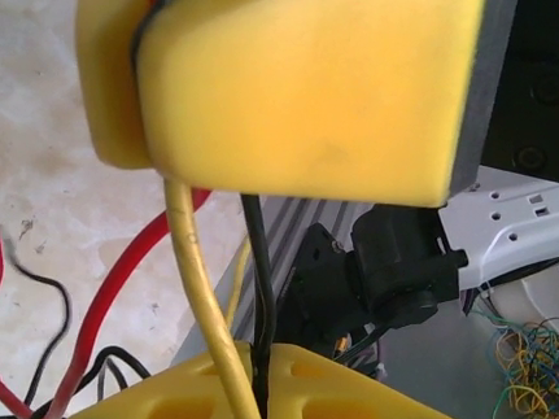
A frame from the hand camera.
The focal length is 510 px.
Measured from the camera, the closer of the spot at pixel (113, 418) and the spot at pixel (550, 151) is the spot at pixel (113, 418).
The spot at pixel (388, 276) has a depth from the camera of 378 millimetres.
A string stretched from the spot at pixel (507, 75) to the spot at pixel (388, 276) would measure 287 millimetres.
From the lens, the spot at pixel (498, 51) is about 62 millimetres away.
The spot at pixel (520, 384) has a depth from the camera of 697 millimetres.
The estimated depth of the spot at pixel (507, 75) from the camera is 103 millimetres.
The vector from the spot at pixel (498, 51) to the spot at pixel (113, 418) has a length of 67 millimetres.
The distance from the camera to the spot at pixel (148, 382) is 77 millimetres.
